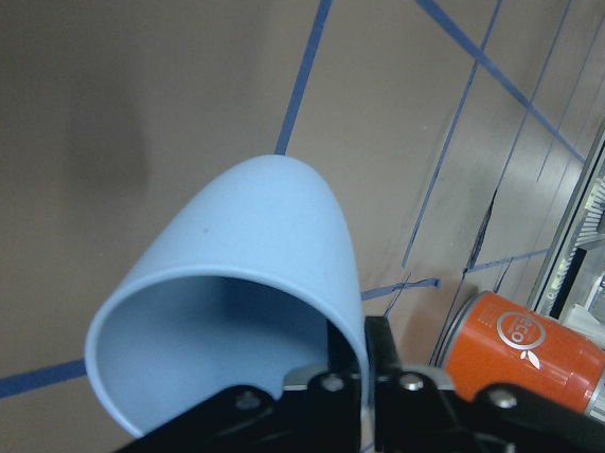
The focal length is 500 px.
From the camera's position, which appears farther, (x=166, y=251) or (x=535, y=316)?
(x=535, y=316)

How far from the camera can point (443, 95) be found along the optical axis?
1.380 feet

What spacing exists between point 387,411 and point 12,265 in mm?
151

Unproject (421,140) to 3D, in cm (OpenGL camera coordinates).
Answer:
(10.1, 7.4, -42.0)

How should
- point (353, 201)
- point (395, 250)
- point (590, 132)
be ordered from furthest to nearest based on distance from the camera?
point (590, 132) > point (395, 250) > point (353, 201)

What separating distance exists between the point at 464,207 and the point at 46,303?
1.587ft

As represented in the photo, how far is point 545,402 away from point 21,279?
18.5cm

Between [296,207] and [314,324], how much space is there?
60mm

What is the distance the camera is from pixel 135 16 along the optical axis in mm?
188

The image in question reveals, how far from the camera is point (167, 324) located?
0.171 meters

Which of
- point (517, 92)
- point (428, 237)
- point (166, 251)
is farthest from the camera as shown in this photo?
point (517, 92)

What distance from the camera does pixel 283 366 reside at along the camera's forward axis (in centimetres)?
12.1

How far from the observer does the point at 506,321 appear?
71.2 cm

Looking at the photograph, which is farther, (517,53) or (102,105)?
(517,53)

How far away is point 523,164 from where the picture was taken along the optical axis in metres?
0.729

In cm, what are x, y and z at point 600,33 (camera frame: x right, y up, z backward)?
(49.6, 32.3, -80.1)

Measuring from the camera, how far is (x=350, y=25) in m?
0.287

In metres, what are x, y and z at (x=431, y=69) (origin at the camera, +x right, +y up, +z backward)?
(0.102, 0.124, -0.387)

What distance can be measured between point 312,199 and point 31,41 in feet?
0.347

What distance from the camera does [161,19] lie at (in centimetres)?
19.7

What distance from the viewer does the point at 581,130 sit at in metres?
0.986

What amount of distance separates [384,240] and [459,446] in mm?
361

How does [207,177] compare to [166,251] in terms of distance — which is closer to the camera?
[166,251]
